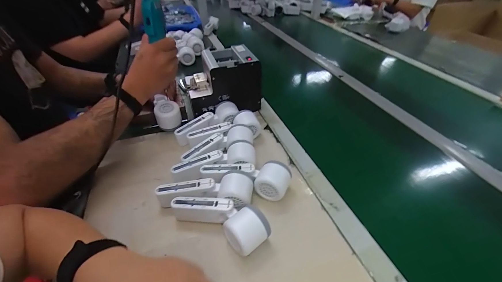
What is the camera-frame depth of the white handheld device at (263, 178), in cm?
44.3
